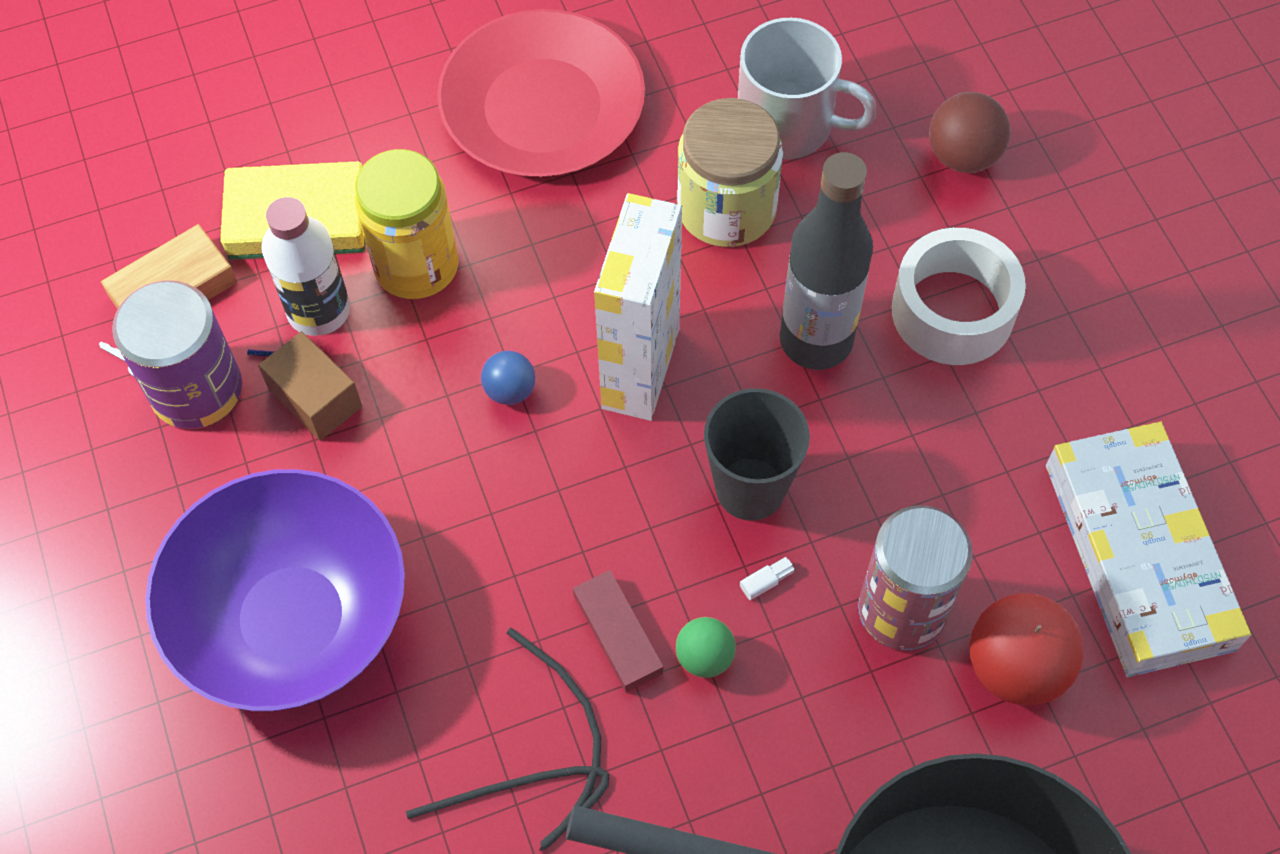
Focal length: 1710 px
Question: From this vantage point, how far off is the cup @ (755, 450)?
[1] 217 cm [2] 132 cm
Answer: [2]

Question: Judge whether the plug @ (766, 578) lies more than 200 cm away from the camera.
[1] No [2] Yes
Answer: [1]

Question: Tell me: point (535, 162) or the box @ (1146, 549), which is nearer the camera?
[1] point (535, 162) [2] the box @ (1146, 549)
Answer: [2]

Question: I need the actual distance from point (1264, 602) to the bottle @ (304, 268), not the on-screen one.
[1] 54 cm [2] 76 cm [3] 153 cm [4] 108 cm
Answer: [2]

